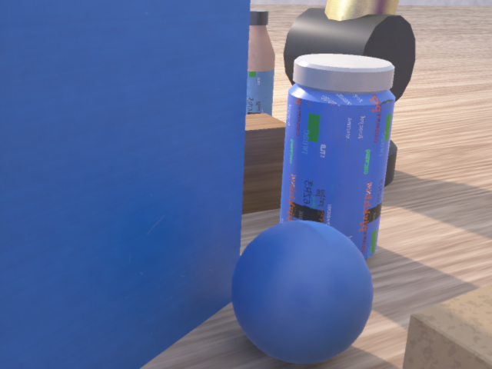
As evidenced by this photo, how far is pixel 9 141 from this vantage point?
19.4 centimetres

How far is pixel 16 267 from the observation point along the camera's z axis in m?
0.21

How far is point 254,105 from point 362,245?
0.26m

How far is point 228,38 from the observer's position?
281 millimetres

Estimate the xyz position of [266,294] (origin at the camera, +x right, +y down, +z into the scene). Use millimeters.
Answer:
(9, 47, 259)

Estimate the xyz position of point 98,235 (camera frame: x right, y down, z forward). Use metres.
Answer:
(-0.058, 0.020, 0.237)

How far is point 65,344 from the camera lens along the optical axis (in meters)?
0.24

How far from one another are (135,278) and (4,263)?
7.0cm

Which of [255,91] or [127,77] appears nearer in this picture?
[127,77]

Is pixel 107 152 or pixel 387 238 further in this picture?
pixel 387 238

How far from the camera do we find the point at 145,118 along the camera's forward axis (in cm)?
24.6

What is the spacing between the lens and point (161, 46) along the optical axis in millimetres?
244

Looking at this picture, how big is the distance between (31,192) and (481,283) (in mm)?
279

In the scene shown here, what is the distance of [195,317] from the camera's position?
0.31 m

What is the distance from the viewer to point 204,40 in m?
0.27

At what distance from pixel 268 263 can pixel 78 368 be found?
0.293 ft

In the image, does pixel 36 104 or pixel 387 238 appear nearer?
pixel 36 104
